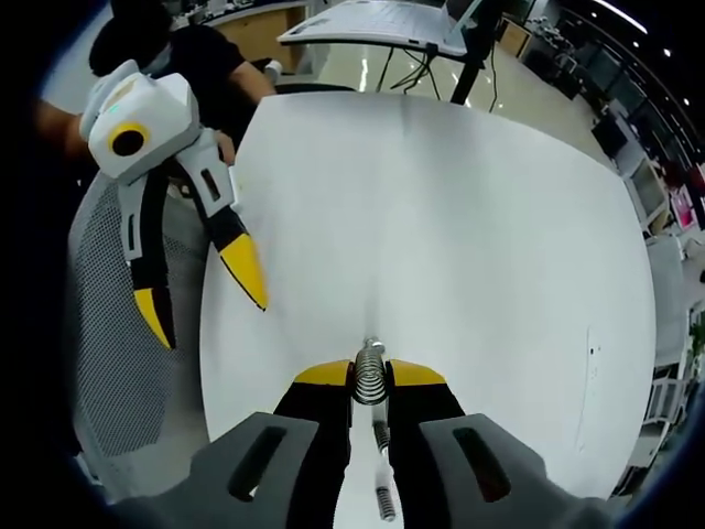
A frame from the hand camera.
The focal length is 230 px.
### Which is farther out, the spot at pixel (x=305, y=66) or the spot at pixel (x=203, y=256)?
The spot at pixel (x=305, y=66)

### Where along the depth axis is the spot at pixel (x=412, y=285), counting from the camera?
0.245m

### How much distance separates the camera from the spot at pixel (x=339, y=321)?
0.230m

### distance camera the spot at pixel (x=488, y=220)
0.278m

